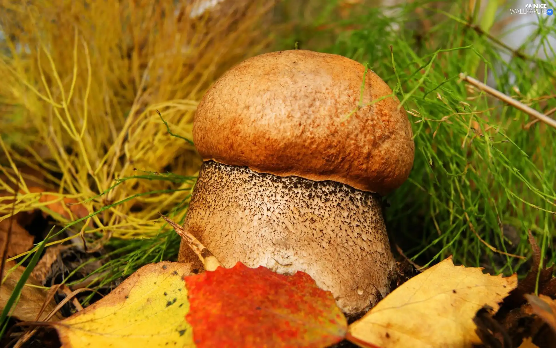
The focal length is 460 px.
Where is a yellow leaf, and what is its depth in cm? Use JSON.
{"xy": [135, 312], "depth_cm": 12.0}
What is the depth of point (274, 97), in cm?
13.4
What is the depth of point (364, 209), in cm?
15.0
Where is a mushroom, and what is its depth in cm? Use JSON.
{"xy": [301, 172], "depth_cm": 14.1}
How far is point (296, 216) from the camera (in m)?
0.140
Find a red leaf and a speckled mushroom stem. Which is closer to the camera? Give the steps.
Red leaf: pixel (262, 310), depth ≈ 11.1 cm
Speckled mushroom stem: pixel (293, 229), depth ≈ 13.8 cm
Comparison: 11.1 < 13.8
Closer: red leaf
